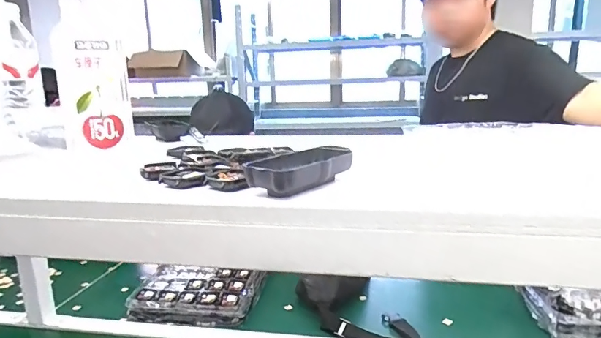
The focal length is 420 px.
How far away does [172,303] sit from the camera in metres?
0.949

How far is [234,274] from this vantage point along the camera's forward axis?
1033mm

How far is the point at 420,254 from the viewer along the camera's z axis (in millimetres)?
318

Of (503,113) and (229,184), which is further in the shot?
(503,113)

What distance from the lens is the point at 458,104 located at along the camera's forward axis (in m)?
1.127

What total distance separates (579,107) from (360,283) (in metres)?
0.608

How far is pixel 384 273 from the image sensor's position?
32.7 cm

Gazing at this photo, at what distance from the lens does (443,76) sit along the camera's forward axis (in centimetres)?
123.2

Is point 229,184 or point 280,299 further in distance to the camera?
point 280,299

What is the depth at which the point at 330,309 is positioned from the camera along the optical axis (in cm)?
90.5

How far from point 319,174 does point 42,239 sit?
104.7 centimetres

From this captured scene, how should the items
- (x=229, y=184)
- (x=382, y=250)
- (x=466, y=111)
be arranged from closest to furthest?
(x=382, y=250)
(x=229, y=184)
(x=466, y=111)

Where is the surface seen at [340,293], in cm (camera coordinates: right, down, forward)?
(8.9, 28.0, 94.5)

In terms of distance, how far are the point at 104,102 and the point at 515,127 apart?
60.0 cm

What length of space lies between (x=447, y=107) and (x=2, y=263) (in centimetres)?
152.5

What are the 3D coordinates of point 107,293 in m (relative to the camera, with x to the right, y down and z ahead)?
(-0.549, 0.353, 1.201)

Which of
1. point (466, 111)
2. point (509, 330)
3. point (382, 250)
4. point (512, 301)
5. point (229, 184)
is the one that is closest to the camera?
point (382, 250)

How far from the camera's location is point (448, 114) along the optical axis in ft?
3.855

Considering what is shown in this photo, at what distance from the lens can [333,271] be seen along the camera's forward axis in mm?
331

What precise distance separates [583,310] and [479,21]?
72.1cm

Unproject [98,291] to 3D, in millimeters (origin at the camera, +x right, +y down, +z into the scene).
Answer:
(-563, 341, 1172)

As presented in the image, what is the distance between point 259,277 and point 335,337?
29.0cm

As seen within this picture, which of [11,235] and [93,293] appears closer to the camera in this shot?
[11,235]
